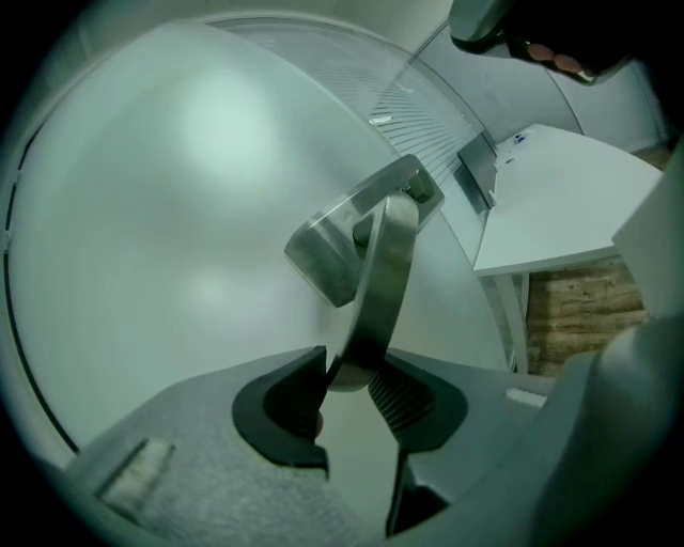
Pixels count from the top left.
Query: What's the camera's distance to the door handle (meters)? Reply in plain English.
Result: It's roughly 0.049 metres from the lens.
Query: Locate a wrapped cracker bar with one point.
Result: I don't see any wrapped cracker bar in this image.
